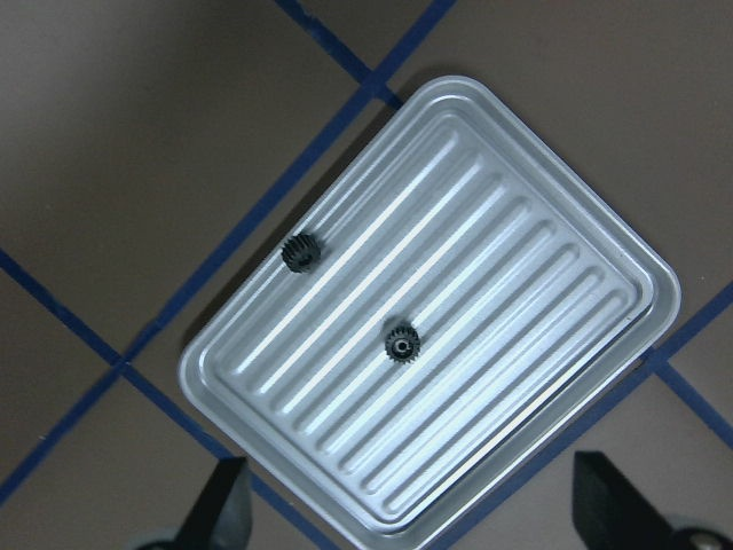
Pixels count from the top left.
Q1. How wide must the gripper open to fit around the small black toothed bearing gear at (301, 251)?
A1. around 2.2 centimeters

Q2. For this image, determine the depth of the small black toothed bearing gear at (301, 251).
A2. around 30.4 centimeters

